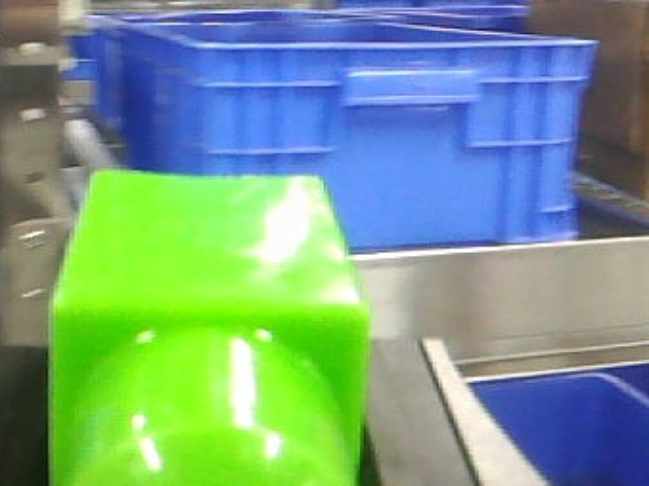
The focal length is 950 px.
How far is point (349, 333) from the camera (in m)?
0.088
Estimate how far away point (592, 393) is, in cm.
102.6
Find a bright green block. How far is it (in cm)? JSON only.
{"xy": [211, 322], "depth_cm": 8.8}
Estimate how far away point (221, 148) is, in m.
0.726
